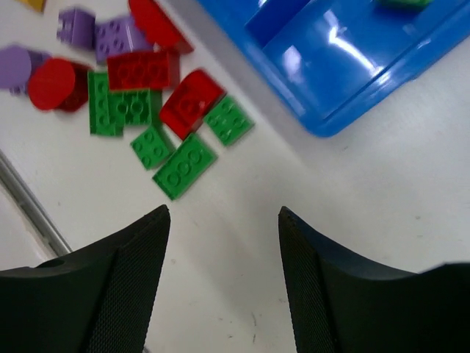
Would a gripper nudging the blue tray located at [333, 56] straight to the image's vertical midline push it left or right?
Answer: left
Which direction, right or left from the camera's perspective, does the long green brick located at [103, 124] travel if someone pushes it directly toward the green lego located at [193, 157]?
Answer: right
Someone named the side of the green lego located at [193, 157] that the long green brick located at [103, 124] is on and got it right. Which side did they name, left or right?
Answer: left
